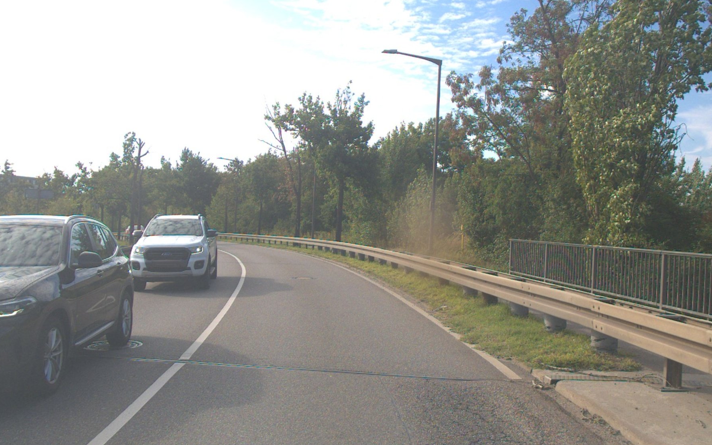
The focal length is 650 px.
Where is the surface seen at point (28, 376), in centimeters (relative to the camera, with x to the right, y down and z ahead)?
(-285, 128, 563)

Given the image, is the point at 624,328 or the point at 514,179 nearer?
the point at 624,328

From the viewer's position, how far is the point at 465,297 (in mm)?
12289

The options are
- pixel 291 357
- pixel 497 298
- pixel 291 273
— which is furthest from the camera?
pixel 291 273

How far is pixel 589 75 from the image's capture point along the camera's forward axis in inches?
500

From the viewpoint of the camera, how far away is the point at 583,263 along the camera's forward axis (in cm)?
1582

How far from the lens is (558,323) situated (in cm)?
828

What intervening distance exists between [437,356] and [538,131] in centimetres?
1347

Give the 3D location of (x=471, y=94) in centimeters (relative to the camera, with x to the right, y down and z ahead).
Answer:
(341, -361, 1913)

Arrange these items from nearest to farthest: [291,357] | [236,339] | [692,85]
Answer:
[291,357]
[236,339]
[692,85]

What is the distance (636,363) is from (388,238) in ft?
120

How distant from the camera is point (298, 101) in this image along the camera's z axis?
35.3 metres

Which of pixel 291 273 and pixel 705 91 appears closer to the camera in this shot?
pixel 705 91

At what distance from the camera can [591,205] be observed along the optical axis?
1448cm

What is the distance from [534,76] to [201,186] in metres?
63.0

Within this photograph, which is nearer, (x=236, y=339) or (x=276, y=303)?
(x=236, y=339)

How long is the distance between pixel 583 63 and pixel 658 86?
1.46 meters

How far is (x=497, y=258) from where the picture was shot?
21.2 metres

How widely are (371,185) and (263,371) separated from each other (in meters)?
26.3

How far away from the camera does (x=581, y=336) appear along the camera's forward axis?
7.97m

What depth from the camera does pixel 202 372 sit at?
6.89 meters

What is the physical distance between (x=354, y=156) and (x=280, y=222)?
48.8 metres

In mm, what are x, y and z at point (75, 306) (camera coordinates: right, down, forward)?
(-2768, 790, 6393)
